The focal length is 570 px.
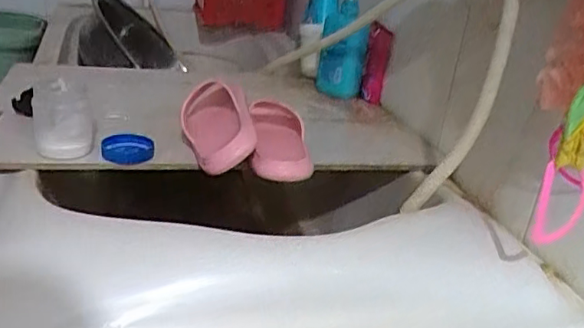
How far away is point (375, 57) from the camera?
1.04 meters

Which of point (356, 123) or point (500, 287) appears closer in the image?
point (500, 287)

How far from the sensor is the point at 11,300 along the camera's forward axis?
50.9cm

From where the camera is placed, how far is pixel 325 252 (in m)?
0.55

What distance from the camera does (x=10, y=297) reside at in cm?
51.1

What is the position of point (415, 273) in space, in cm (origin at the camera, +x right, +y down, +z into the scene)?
(12.3, 10.8, 56.6)

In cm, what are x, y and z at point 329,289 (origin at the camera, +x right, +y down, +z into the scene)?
(3.6, 11.8, 53.6)

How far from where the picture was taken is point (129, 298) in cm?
52.0

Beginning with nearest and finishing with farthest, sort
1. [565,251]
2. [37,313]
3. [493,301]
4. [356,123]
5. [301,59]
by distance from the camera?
[37,313]
[493,301]
[565,251]
[356,123]
[301,59]

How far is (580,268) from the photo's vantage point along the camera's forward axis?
64.4cm

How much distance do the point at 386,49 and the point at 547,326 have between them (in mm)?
582

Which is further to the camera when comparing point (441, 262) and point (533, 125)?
point (533, 125)

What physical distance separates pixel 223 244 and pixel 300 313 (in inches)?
3.87

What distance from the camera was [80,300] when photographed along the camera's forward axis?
512 millimetres

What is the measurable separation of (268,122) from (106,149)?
24.5 centimetres

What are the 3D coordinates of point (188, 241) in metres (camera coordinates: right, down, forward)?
(-0.100, 0.074, 0.550)

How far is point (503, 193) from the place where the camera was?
0.74m

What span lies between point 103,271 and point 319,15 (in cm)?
75.2

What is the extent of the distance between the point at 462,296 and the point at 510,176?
0.23 meters

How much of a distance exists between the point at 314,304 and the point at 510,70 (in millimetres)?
358

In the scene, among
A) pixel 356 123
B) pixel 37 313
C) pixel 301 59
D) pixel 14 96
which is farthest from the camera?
pixel 301 59

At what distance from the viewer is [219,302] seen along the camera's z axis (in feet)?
1.70

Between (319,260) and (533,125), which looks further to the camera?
(533,125)
